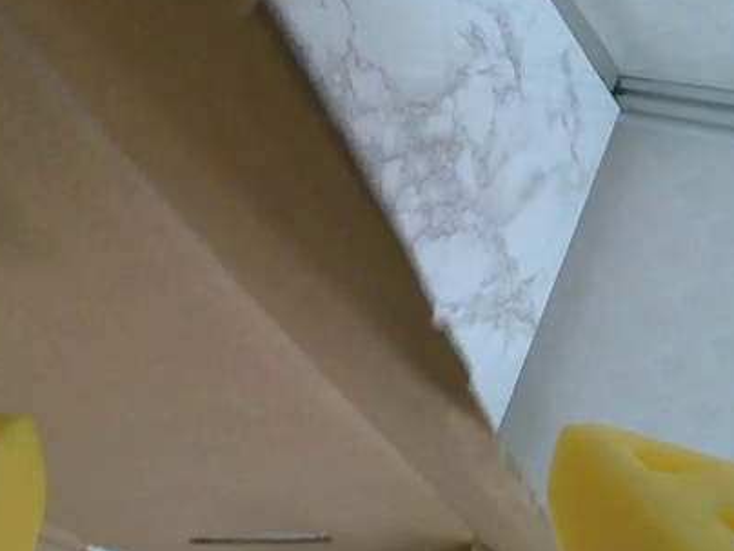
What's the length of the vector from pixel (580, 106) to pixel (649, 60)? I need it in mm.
105 mm.
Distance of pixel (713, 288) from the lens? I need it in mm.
690 mm.
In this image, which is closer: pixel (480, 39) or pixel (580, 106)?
Pixel (480, 39).
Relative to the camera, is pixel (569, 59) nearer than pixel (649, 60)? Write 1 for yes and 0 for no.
1
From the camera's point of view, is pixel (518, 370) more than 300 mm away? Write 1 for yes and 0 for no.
1
